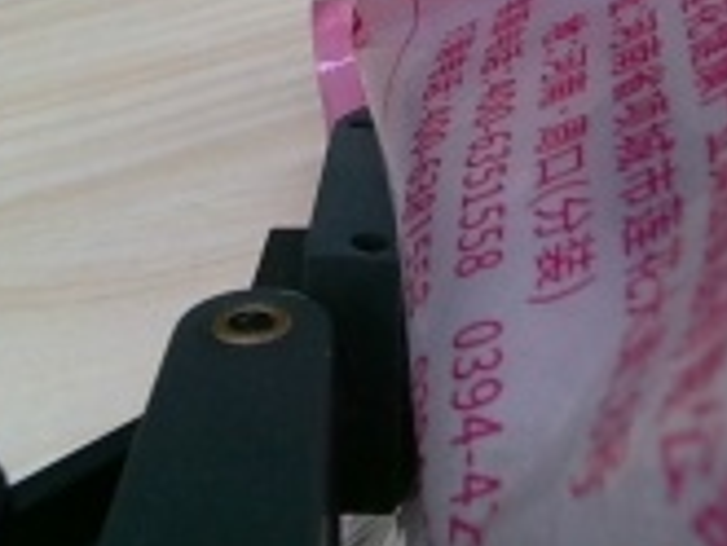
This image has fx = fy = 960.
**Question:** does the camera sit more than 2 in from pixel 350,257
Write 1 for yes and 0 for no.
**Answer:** 1

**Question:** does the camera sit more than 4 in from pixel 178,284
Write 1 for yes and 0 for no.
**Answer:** 1

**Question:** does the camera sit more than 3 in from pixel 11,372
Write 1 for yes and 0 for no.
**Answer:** 1

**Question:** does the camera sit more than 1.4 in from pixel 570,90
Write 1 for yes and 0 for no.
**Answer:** 1

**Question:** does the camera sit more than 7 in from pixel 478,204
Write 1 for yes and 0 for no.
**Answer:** 0

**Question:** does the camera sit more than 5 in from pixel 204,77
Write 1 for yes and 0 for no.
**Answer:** 1

